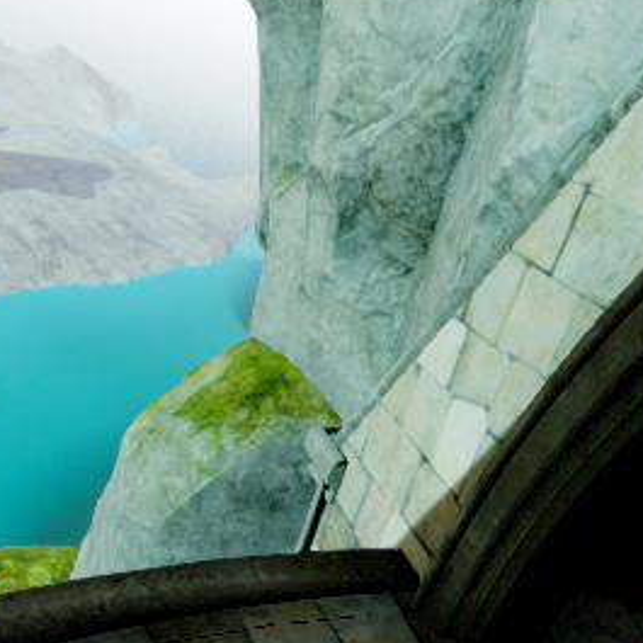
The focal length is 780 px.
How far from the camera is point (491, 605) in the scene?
3.70 meters

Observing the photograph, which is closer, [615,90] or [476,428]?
[615,90]

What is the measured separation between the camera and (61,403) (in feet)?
121

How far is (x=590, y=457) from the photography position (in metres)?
3.25

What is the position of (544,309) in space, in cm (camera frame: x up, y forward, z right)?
(4, 356, 104)

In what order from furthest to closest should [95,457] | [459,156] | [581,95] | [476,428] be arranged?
[95,457] → [459,156] → [476,428] → [581,95]

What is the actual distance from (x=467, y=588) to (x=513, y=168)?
205 cm

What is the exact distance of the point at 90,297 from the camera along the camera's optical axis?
4697 centimetres

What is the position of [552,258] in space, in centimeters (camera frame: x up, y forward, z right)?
(28, 356, 107)

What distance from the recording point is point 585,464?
3270 mm

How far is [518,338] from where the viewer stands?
12.1ft

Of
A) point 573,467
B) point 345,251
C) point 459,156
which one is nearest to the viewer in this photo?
point 573,467

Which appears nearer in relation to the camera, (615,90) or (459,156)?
(615,90)

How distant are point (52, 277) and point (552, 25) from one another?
1790 inches

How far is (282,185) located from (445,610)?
4.24m

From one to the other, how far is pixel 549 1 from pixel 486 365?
1696mm

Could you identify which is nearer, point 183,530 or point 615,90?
point 615,90

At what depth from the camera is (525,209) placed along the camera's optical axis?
12.2 ft

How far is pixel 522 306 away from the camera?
12.1 ft

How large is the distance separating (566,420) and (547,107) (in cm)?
142

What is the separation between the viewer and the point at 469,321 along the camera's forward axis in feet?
13.3

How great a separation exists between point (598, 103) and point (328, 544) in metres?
3.21

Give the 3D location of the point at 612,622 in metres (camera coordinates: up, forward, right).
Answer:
(-1.80, 4.39, 1.74)
